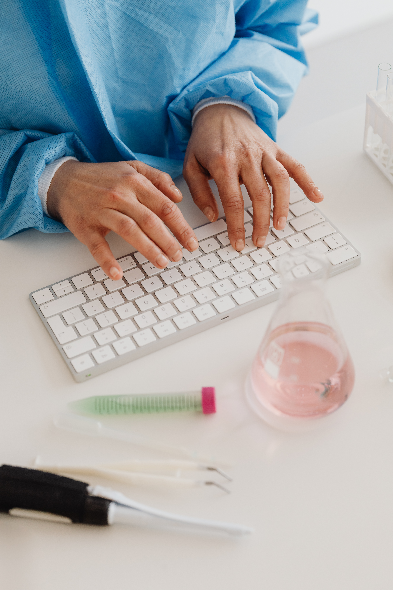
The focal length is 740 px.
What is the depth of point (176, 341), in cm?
63.8
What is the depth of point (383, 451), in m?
0.563
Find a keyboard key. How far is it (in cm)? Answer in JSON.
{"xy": [62, 304], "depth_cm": 66.3}
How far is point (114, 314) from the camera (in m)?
0.647
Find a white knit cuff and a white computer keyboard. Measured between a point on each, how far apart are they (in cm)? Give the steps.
White knit cuff: at (221, 102), depth ≈ 79.5 cm
White computer keyboard: at (179, 290), depth ≈ 66.0 cm
Difference across the image ≈ 20.7 cm
Depth difference = 79.5 − 66.0 = 13.5 cm
Distance = √(difference across the image² + depth difference²) = √(20.7² + 13.5²) = 24.7 cm
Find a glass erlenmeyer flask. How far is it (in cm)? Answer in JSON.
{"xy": [300, 348], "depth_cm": 57.1}
